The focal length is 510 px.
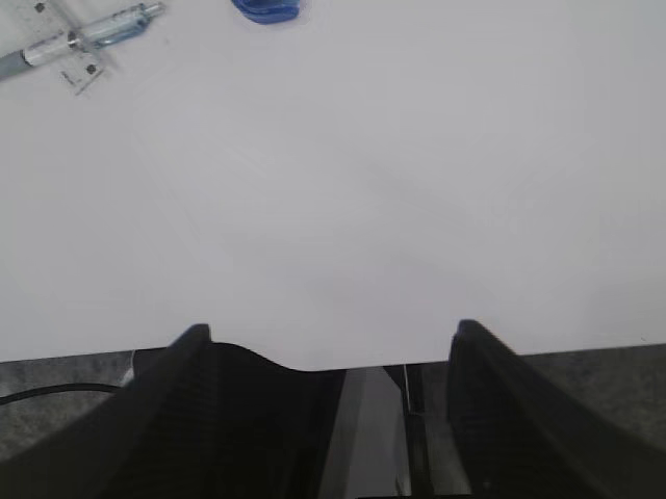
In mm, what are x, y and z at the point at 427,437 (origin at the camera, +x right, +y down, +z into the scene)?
(189, 427, 1054)

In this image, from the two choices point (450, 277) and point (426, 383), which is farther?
point (426, 383)

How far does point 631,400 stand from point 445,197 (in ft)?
3.19

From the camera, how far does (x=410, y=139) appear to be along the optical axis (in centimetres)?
30.5

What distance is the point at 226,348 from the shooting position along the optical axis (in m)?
0.33

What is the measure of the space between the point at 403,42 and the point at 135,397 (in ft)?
0.87

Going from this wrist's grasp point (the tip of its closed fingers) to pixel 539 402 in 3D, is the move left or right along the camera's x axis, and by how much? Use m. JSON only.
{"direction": "right", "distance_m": 0.034}

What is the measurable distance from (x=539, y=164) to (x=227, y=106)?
0.623ft

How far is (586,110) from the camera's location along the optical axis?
0.29 metres

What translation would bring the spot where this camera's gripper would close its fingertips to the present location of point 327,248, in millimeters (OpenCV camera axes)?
(-4, -13, 196)

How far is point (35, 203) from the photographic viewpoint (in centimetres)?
34.0

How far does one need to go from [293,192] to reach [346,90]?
0.07 metres

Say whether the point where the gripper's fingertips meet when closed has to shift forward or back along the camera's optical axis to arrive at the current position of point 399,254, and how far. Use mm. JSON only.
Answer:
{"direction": "forward", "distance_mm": 191}

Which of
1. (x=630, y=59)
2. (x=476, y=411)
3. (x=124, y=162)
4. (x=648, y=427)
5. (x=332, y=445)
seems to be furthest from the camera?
(x=648, y=427)

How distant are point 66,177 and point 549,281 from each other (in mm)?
310

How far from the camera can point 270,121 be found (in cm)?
31.5

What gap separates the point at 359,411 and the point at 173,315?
566 mm

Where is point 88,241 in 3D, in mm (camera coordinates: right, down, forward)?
(-162, 8, 338)

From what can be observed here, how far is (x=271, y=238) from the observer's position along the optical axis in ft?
1.05

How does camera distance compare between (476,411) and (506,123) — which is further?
(506,123)

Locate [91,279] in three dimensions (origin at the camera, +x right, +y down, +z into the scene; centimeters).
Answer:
(-16.1, 3.3, 34.0)

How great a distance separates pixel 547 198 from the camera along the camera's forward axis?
0.976 ft

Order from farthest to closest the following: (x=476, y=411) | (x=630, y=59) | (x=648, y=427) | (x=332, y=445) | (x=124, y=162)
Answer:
(x=648, y=427), (x=332, y=445), (x=124, y=162), (x=630, y=59), (x=476, y=411)

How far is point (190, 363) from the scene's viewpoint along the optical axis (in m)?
0.10

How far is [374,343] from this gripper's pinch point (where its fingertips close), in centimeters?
20.5

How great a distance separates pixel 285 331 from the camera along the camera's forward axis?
326 mm

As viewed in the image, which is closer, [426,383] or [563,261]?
[563,261]
